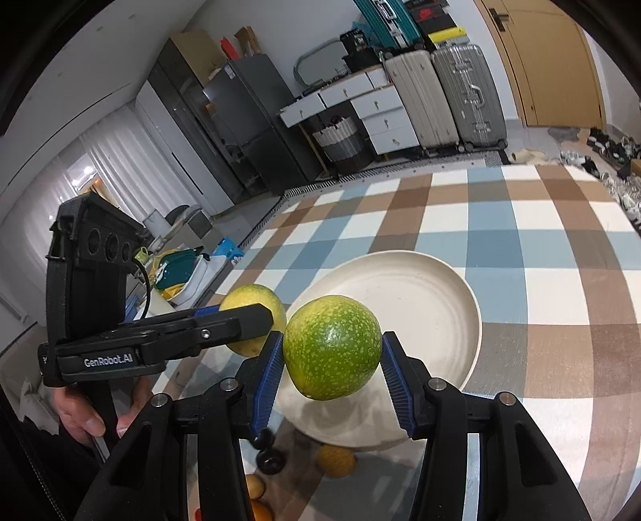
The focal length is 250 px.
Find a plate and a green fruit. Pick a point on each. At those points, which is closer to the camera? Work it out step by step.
Plate: at (417, 297), depth ~ 22.7 cm
Green fruit: at (332, 348), depth ~ 9.8 cm
Comparison: 9.8 < 22.7
Closer: green fruit
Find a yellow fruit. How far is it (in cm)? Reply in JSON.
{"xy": [337, 462], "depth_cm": 13.5}
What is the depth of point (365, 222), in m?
0.382
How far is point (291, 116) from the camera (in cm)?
163.4
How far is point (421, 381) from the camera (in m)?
0.078
